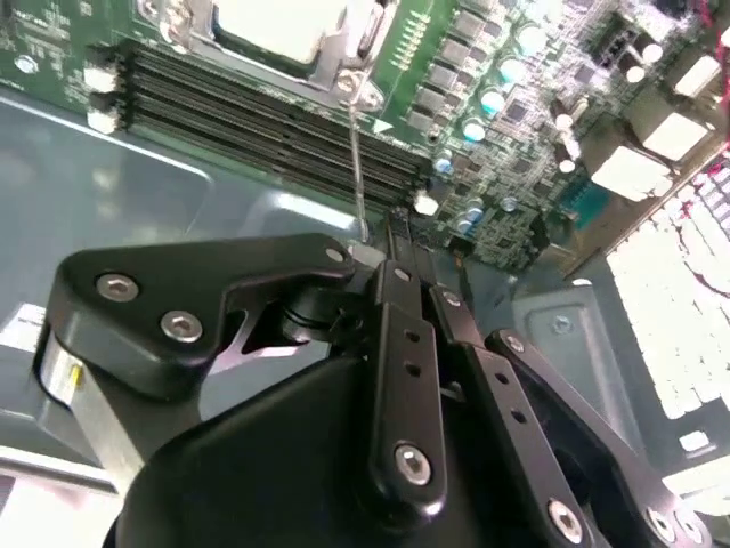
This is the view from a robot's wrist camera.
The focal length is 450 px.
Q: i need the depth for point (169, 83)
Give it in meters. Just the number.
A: 0.20
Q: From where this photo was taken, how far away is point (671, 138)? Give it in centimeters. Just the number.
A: 16
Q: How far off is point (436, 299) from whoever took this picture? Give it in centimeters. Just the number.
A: 12
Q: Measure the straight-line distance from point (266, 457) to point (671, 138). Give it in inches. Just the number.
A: 7
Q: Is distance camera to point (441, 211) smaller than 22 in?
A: yes
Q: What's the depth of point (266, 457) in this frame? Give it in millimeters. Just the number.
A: 62
